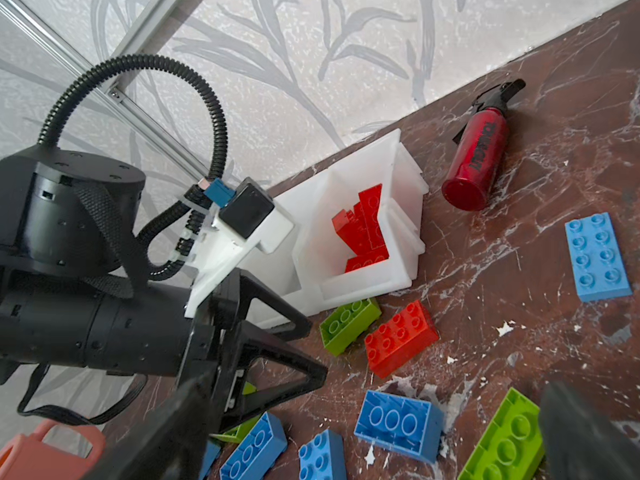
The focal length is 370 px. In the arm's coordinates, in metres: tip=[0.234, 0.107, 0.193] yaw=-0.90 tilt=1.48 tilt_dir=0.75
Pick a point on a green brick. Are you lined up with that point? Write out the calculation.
Green brick: at (498, 472)
Where the gripper would land if it went straight down: below the picture
Error right in the picture ≈ -0.036 m
Error up in the picture ≈ 0.044 m
Picture right, in the arm's axes = (cos(yaw), sin(yaw)) = (cos(-0.90), sin(-0.90)) = (0.622, -0.783)
Picture up, in the arm's axes = (-sin(yaw), cos(yaw)) = (0.783, 0.622)
Move = error right × picture right + error up × picture up = -0.036 × (0.622, -0.783) + 0.044 × (0.783, 0.622) = (0.012, 0.056) m
Goal = tip + move = (0.234, 0.107) + (0.012, 0.056) = (0.246, 0.163) m
Length of the move = √(0.012² + 0.056²) = 0.057 m
Lined up (within 0.02 m)? 0.057 ≥ 0.02, so no
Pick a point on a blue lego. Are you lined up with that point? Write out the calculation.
Blue lego: at (600, 276)
Where the gripper would land if it went straight down: below the picture
Error right in the picture ≈ 0.070 m
Error up in the picture ≈ 0.132 m
Picture right, in the arm's axes = (cos(yaw), sin(yaw)) = (cos(-0.90), sin(-0.90)) = (0.622, -0.783)
Picture up, in the arm's axes = (-sin(yaw), cos(yaw)) = (0.783, 0.622)
Move = error right × picture right + error up × picture up = 0.070 × (0.622, -0.783) + 0.132 × (0.783, 0.622) = (0.147, 0.027) m
Goal = tip + move = (0.234, 0.107) + (0.147, 0.027) = (0.381, 0.134) m
Length of the move = √(0.147² + 0.027²) = 0.149 m
Lined up (within 0.02 m)? 0.149 ≥ 0.02, so no
